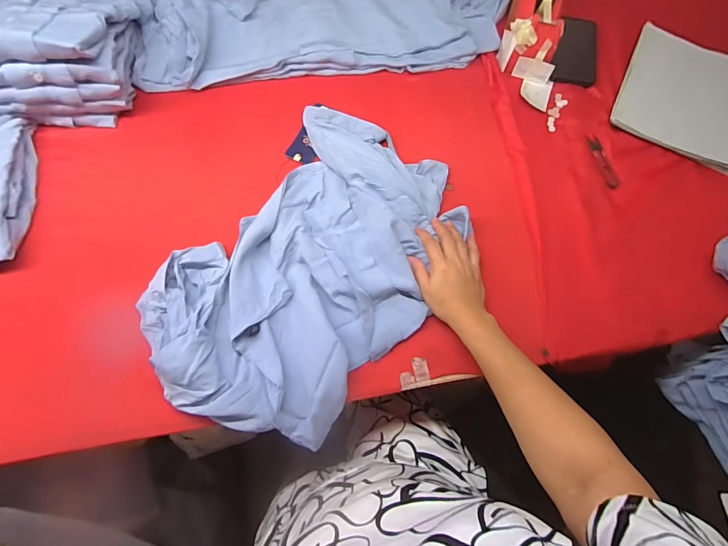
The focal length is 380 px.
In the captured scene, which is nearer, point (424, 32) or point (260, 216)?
point (260, 216)

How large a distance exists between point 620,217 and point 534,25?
338 mm

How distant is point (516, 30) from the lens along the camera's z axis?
64.0 cm

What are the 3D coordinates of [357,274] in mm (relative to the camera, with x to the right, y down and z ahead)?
(-9, 3, 514)

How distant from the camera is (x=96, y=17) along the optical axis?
1.786ft

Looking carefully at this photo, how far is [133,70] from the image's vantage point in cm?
64.8

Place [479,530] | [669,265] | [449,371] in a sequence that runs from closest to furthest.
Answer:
[479,530]
[449,371]
[669,265]

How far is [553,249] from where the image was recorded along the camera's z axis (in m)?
0.554

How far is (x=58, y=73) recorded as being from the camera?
534mm

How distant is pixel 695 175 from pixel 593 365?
0.367 meters

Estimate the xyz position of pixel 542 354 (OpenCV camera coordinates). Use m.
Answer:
(0.238, 0.109, 0.510)

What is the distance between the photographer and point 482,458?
2.754 ft

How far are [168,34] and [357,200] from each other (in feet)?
1.503

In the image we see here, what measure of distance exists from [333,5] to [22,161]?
586 millimetres

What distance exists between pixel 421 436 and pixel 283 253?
32.3 centimetres

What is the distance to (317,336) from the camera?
1.586 feet

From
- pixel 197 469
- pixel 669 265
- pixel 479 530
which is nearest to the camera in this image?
pixel 479 530

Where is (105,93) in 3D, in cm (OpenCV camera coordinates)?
(-39.3, -27.4, 58.1)

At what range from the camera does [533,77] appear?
2.230ft

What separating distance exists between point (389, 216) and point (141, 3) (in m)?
0.609

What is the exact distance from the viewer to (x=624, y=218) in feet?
1.897

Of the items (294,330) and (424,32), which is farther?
(424,32)
